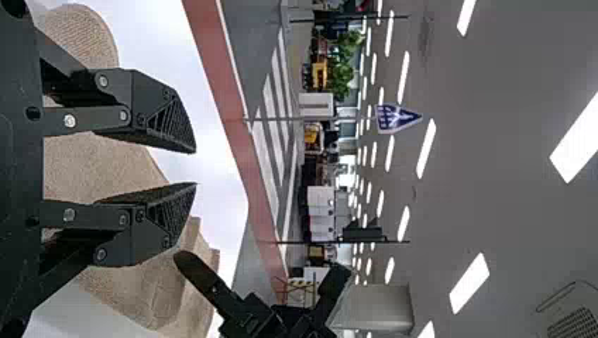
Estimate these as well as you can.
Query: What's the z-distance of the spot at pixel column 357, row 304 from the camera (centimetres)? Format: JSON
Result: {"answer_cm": 611.3}
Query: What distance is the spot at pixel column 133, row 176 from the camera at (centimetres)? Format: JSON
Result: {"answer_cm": 35.6}
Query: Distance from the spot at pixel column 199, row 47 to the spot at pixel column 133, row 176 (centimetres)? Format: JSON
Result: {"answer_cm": 236.3}
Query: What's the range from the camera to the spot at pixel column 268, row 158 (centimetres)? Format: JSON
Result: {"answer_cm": 505.9}
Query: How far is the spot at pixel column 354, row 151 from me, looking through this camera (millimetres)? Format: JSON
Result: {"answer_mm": 10138}
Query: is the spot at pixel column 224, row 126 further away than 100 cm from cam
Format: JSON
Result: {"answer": true}
